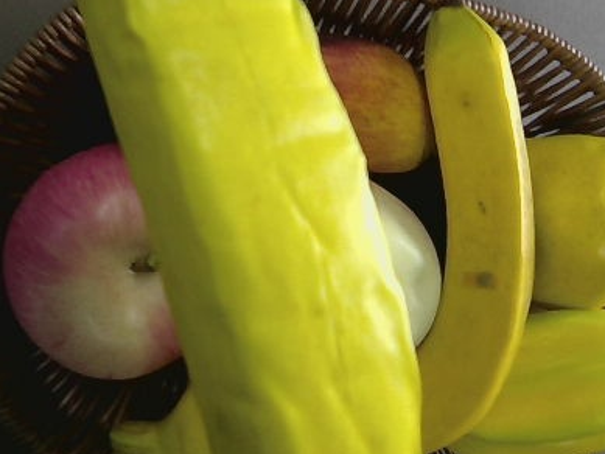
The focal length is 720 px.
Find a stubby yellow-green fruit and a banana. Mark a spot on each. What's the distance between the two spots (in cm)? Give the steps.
Stubby yellow-green fruit: pixel (601, 207), depth ≈ 26.6 cm
Banana: pixel (465, 353), depth ≈ 24.8 cm
Difference in the image plane ≈ 7.4 cm
Depth difference = 26.6 - 24.8 = 1.8 cm
Total distance = √(difference in the image plane² + depth difference²) = √(7.4² + 1.8²) = 7.6 cm
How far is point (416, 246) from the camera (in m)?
0.25
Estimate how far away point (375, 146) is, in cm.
25.8
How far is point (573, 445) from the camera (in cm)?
26.5
